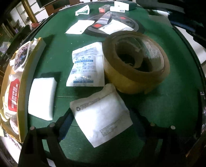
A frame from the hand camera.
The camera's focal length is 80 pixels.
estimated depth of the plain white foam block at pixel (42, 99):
11 cm
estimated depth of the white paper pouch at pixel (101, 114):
11 cm
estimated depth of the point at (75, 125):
11 cm
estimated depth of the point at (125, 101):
12 cm
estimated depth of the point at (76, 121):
11 cm
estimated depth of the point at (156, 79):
8 cm
